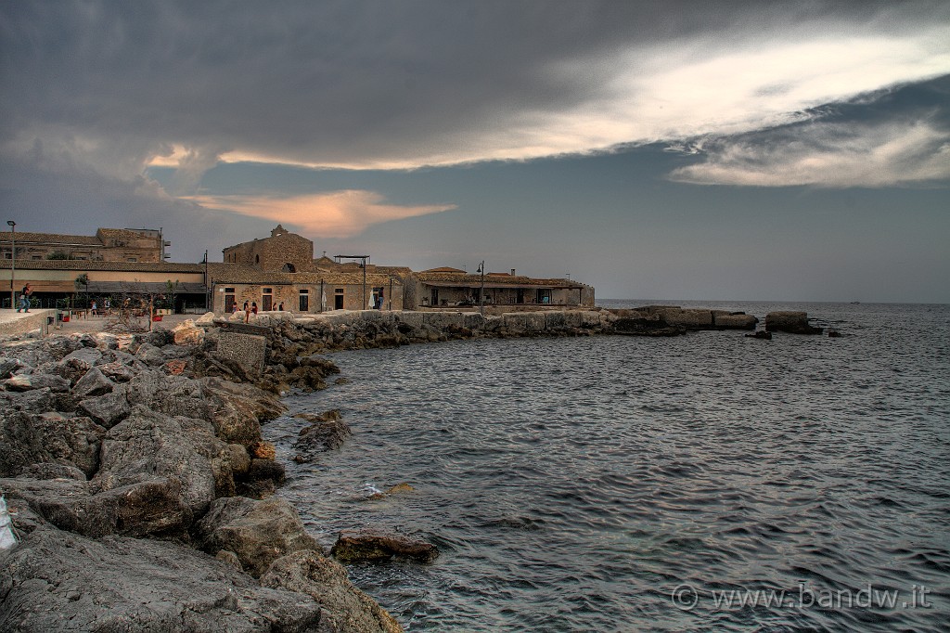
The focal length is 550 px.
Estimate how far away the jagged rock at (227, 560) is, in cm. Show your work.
Edge pixels: (215, 555), (243, 569)
Actual size ≈ 31.0 cm
Size in the image = √((243 − 215)² + (569 − 555)²) = 31 px
Depth = focal length × actual size ÷ size in the image = 550 × 31.0 ÷ 31 = 550.0 cm
